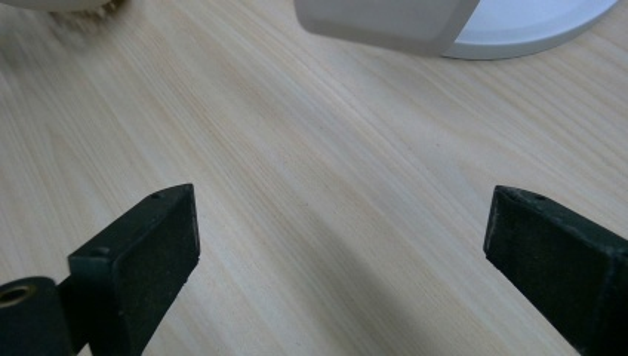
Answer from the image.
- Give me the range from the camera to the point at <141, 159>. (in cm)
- 19.6 centimetres
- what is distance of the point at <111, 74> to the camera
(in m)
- 0.218 metres
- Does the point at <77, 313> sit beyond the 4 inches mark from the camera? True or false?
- false
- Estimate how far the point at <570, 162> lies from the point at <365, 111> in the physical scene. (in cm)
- 11.6 centimetres
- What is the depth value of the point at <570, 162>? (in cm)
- 17.5 centimetres
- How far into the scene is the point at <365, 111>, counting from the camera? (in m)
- 0.194 metres
